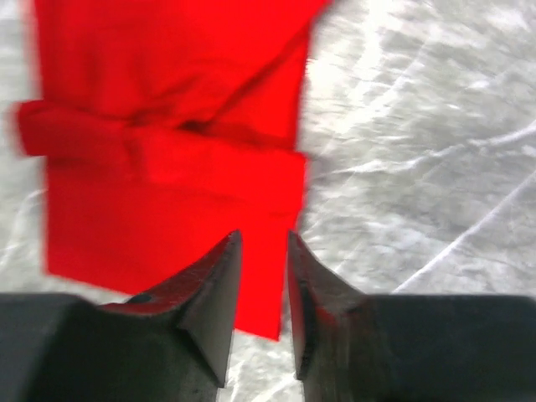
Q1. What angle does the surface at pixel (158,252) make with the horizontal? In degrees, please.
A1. 2

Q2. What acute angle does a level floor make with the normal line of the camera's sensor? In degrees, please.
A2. 67

